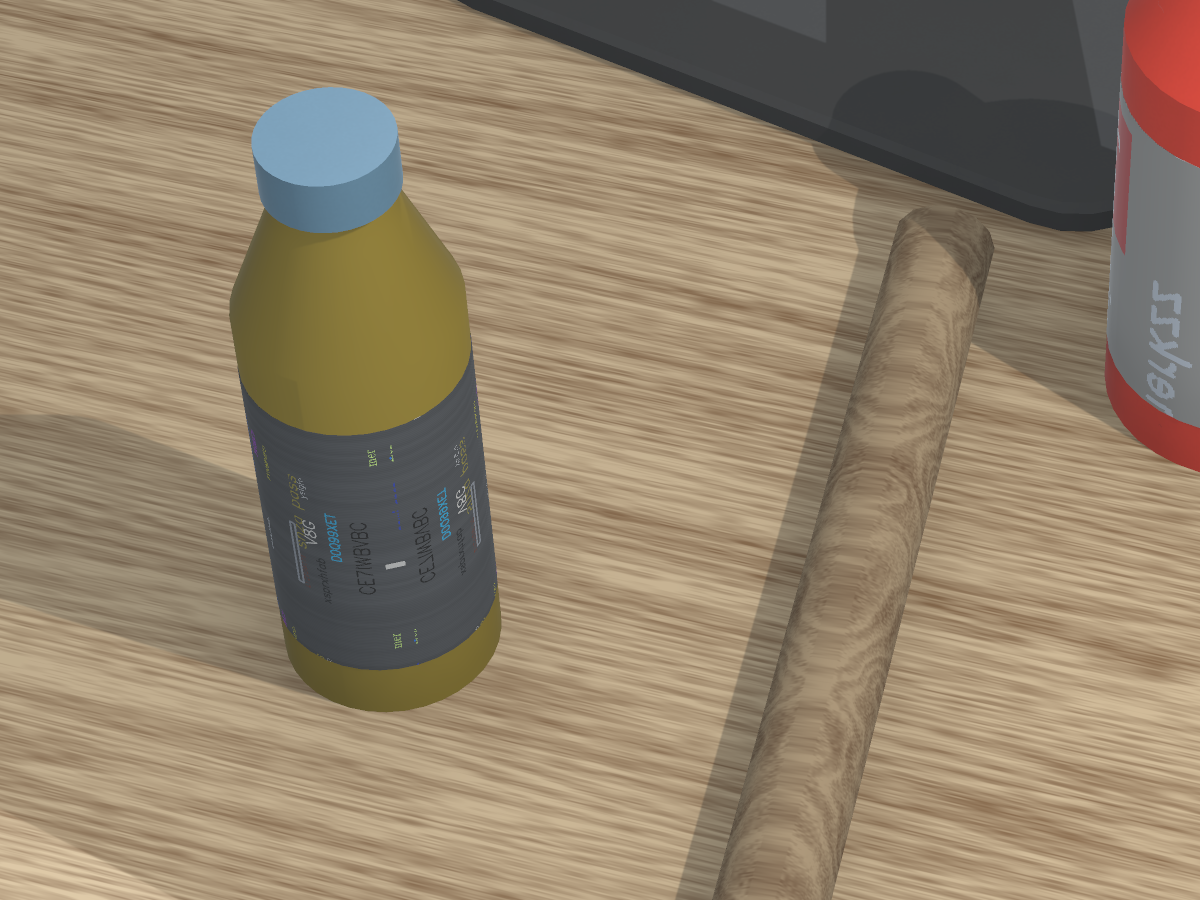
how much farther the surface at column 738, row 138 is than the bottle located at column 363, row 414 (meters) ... 0.197
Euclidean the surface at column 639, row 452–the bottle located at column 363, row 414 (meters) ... 0.136
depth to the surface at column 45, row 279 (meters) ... 1.016
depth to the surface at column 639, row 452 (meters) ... 0.964
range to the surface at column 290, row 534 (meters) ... 0.878
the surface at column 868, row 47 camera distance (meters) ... 1.044
